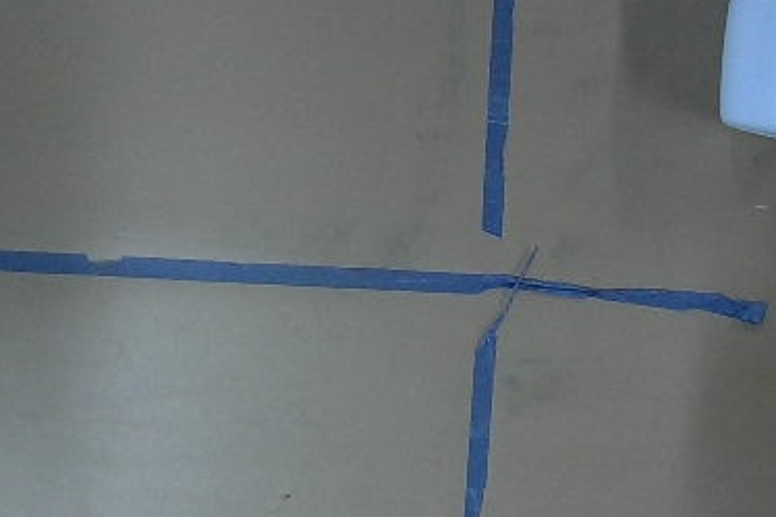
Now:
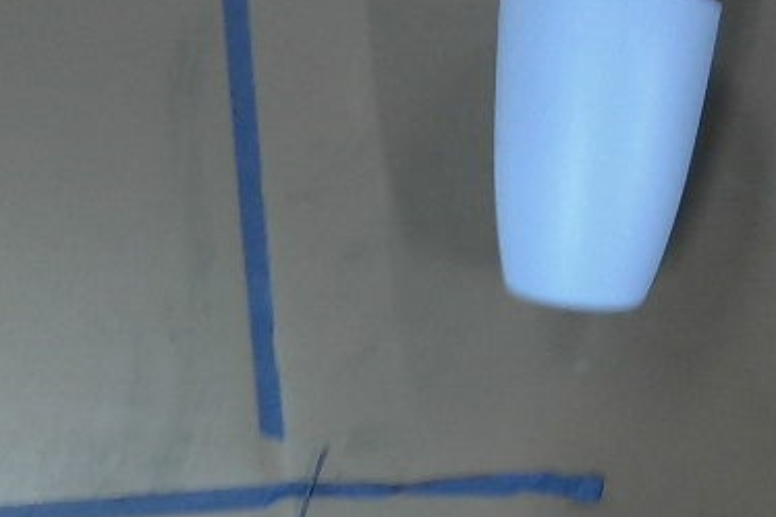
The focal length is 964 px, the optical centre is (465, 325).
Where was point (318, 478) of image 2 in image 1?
[526, 274]
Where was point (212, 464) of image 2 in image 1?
[438, 251]
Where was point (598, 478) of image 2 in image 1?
[762, 305]
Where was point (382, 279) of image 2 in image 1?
[604, 109]
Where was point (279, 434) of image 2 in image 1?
[497, 232]
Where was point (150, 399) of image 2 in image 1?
[393, 188]
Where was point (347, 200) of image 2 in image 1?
[584, 37]
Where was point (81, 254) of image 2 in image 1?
[354, 55]
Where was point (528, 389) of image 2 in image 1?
[713, 221]
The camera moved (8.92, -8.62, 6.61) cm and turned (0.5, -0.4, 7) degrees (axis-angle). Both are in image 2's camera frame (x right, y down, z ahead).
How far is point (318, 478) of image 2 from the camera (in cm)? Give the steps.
In image 1: (526, 274)
Lens distortion: small
Without the rotation = (526, 274) rotated by (-0.5, 0.4, -7) degrees = (527, 275)
Parallax in x = 527 - 318 = 209 px
Pixels from centre = 527 - 465 = 62 px
Depth = (focal length · move right - pixels from centre · move ahead) / parallax = (964 · 8.92 - 62 · 6.61) / 209 = (8598.88 - 409.82) / 209 = 8189.06 / 209 = 39.2 cm
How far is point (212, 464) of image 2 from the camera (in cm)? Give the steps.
In image 1: (438, 251)
Lens distortion: small
Without the rotation = (438, 251) rotated by (-0.5, 0.4, -7) degrees = (436, 263)
Parallax in x = 436 - 212 = 224 px
Pixels from centre = 436 - 465 = -29 px
Depth = (focal length · move right - pixels from centre · move ahead) / parallax = (964 · 8.92 - (-29) · 6.61) / 224 = (8598.88 - (-191.69)) / 224 = 8790.57 / 224 = 39.2 cm
